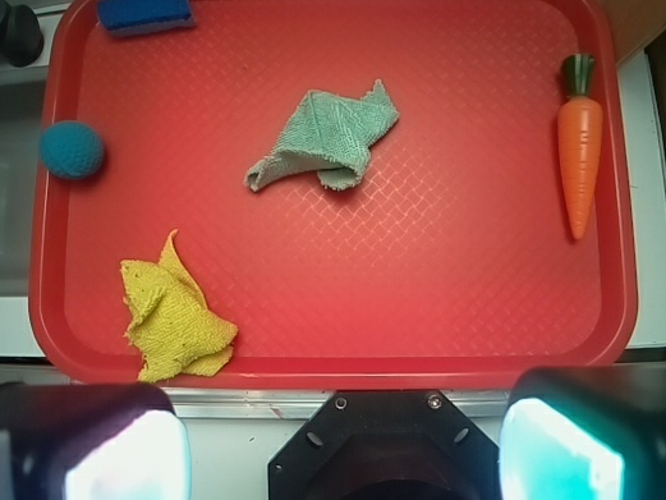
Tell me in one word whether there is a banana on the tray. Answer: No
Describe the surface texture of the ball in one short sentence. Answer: The ball is covered in small dimples.
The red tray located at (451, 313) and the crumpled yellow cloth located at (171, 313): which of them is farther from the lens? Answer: the red tray
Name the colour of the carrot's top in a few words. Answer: Dark green
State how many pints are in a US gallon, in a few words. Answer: Eight pints
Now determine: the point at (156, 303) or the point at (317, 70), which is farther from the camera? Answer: the point at (317, 70)
